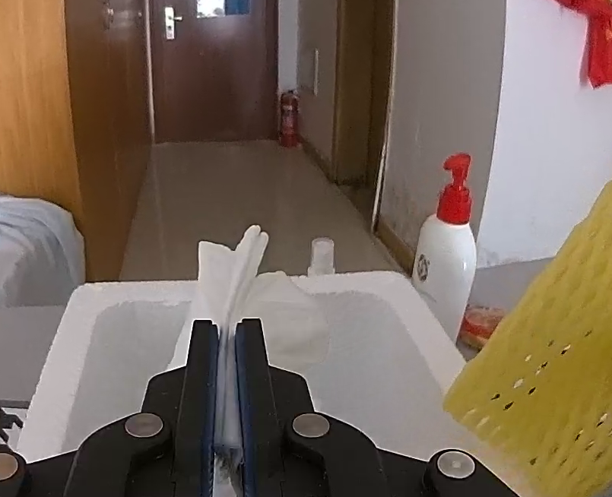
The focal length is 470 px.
distance camera to the open white foam box located at (70, 352):
17.2 cm
the point at (367, 17) z distance from camera:
240.6 cm
larger camera distance the point at (578, 11) or the point at (423, 345):
the point at (578, 11)
the point at (549, 21) depth from viewpoint:
117.5 cm
line length the point at (578, 11) to the point at (367, 17):
147.5 cm
